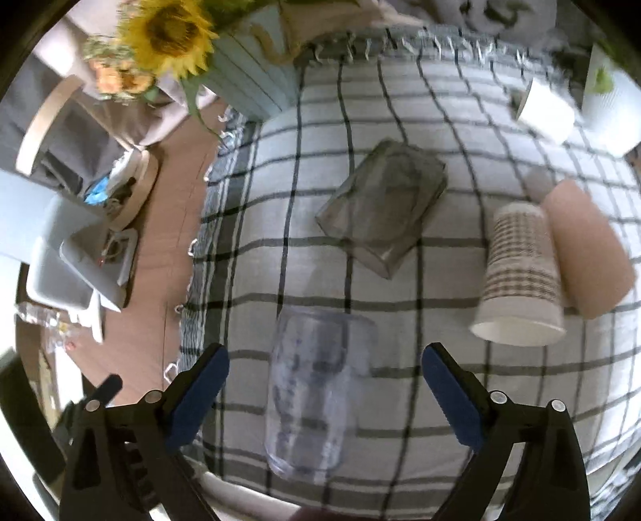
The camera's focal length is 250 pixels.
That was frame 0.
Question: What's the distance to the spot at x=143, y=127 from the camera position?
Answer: 39 cm.

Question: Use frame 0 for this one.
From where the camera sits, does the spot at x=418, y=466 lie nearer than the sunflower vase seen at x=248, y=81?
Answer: Yes.

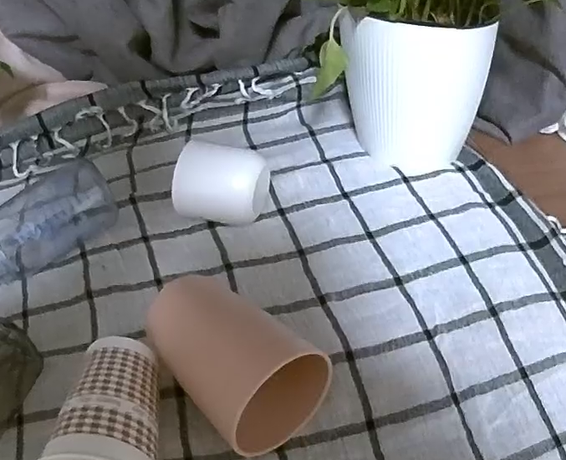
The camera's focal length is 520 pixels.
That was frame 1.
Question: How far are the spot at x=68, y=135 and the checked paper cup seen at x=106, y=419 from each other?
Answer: 39 cm.

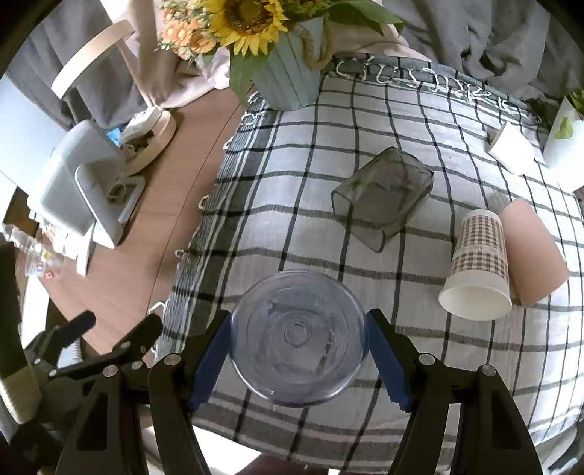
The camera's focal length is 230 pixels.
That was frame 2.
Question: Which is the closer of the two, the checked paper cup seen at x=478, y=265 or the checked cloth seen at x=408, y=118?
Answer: The checked paper cup.

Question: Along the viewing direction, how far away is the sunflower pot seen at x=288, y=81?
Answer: 29 cm.

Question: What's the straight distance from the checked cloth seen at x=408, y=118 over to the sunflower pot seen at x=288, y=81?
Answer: 19 cm.

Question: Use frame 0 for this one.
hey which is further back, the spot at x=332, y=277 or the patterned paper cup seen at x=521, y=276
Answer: The spot at x=332, y=277.

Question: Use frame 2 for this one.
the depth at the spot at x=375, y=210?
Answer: 19 cm.

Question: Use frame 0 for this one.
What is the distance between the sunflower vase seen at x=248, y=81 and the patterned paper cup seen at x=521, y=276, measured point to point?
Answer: 33 cm.

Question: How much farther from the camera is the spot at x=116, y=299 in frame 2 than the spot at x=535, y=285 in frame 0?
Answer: 17 cm.

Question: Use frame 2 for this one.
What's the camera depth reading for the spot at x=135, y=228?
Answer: 32 cm.

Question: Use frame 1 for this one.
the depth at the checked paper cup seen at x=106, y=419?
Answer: 25 cm.

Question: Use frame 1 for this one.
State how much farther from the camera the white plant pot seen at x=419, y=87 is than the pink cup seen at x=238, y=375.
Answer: 16 cm.

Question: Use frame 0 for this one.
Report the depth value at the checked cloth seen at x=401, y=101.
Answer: 24 cm.

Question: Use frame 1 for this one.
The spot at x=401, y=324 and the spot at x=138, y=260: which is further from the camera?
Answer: The spot at x=138, y=260.

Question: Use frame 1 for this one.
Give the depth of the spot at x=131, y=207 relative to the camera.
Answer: 47 cm.

